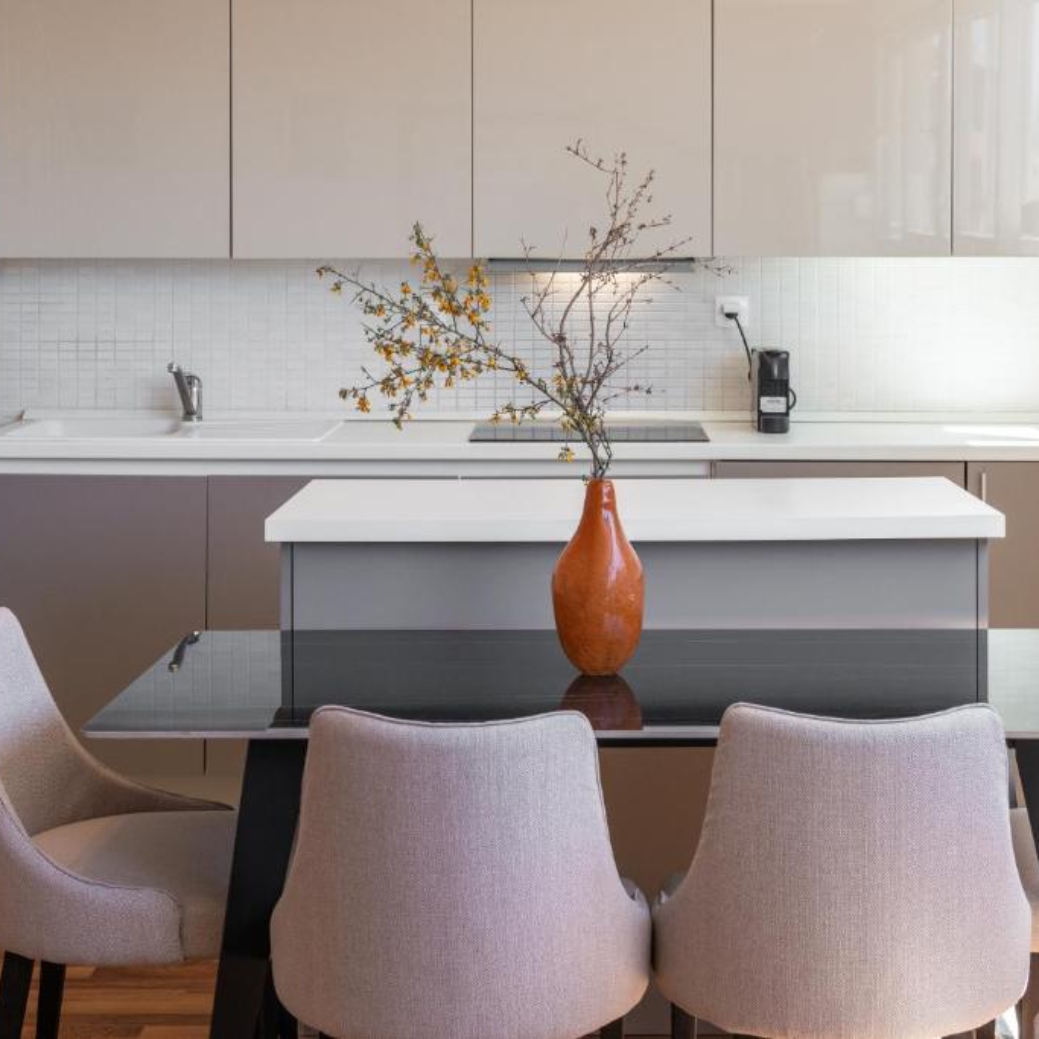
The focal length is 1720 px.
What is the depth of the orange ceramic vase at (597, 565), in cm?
261.7
